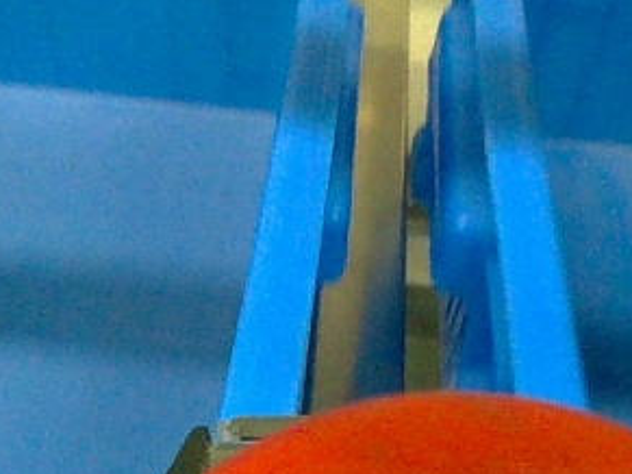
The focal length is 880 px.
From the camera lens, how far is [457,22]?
0.978 feet

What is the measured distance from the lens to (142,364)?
0.37m

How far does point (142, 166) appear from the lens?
17.37 inches

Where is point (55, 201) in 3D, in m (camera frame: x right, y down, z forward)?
(-0.127, -0.017, 0.425)

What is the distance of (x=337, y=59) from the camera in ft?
0.84

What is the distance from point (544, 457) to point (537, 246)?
0.14 meters

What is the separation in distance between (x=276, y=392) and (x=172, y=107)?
0.32 metres

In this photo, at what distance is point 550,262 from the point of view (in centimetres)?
20.4

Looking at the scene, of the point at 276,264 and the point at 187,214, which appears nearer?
the point at 276,264

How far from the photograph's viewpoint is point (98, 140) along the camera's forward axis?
0.45m

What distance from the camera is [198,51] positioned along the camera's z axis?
0.44 metres

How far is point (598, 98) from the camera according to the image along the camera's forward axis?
44.9 cm

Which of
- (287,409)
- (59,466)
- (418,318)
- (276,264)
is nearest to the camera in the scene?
(287,409)

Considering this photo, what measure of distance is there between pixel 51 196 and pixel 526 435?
388 millimetres

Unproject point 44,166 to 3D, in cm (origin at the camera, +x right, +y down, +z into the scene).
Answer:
(-13.7, -3.5, 43.8)

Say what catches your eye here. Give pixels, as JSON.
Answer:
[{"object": "grey divider bar", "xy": [383, 44]}]

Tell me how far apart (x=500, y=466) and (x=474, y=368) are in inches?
7.92

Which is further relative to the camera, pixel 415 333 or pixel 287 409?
pixel 415 333
